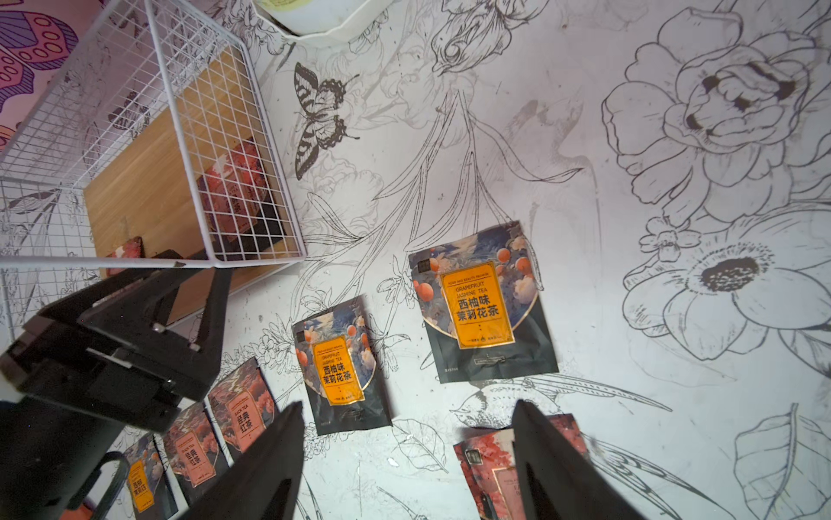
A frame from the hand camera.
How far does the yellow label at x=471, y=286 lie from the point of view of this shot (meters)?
0.197m
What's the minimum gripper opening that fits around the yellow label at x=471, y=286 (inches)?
1.4in
